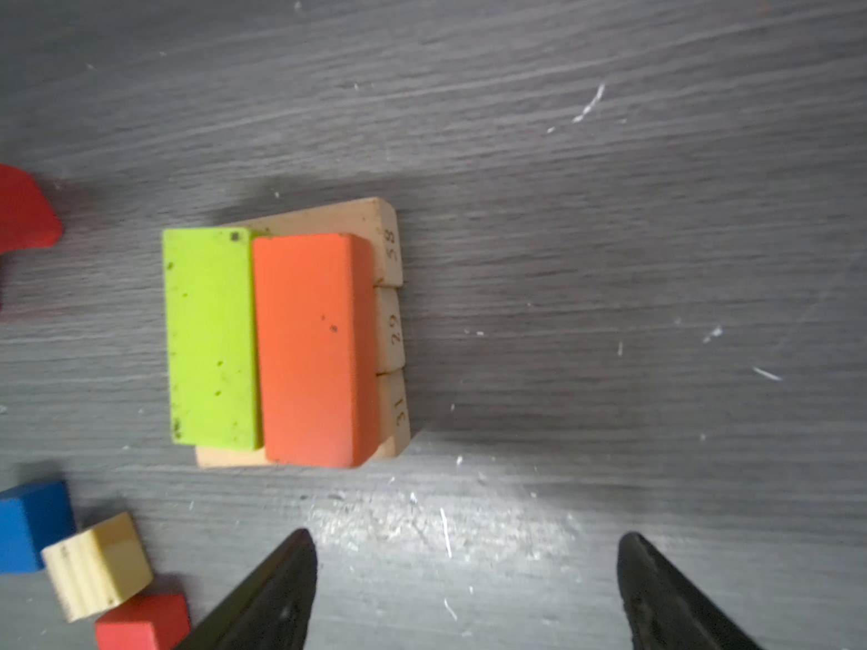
Measured sideways from the fingers, the position of the red block located at [142, 629] is 128 millimetres to the left.
For the jaws to point directly at the orange plank located at [313, 272], the camera frame direction is up.
Looking down the gripper's axis, the fingertips are behind the cube located at [97, 564] by 34 millimetres.
The lateral offset of the cube located at [97, 564] from the gripper fingertips is 147 millimetres to the left.
Counting only the direction the gripper points, the red block located at [142, 629] is ahead of the jaw tips by 22 millimetres.
To grasp the orange plank located at [313, 272], the jaws have to slide left.
To be level with the orange plank located at [313, 272], the gripper must still advance 37 millimetres.
